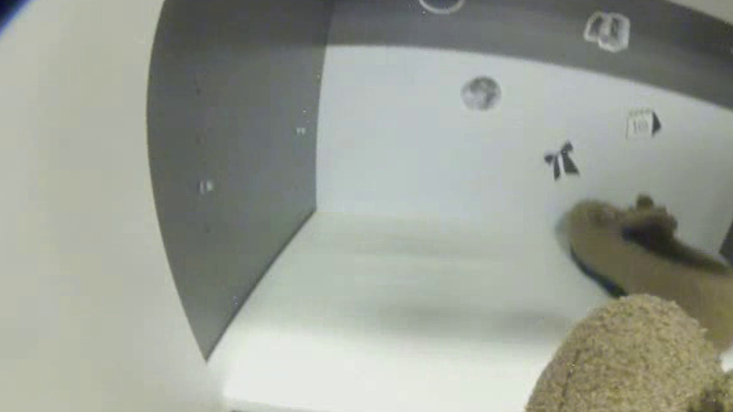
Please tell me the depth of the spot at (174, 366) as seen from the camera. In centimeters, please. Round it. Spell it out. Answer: twenty centimetres
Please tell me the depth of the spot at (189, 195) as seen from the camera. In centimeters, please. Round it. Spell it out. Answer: twenty-five centimetres
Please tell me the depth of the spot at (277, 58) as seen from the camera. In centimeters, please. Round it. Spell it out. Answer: thirty-three centimetres
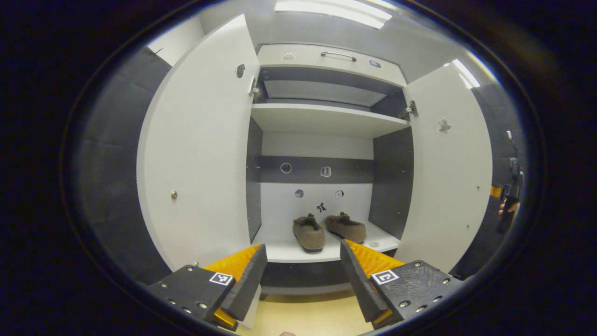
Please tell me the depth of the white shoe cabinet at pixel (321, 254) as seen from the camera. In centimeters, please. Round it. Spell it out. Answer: thirty-seven centimetres
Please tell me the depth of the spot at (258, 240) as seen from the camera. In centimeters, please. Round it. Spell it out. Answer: forty-four centimetres
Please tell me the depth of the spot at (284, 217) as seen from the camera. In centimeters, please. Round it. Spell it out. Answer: fifty-nine centimetres
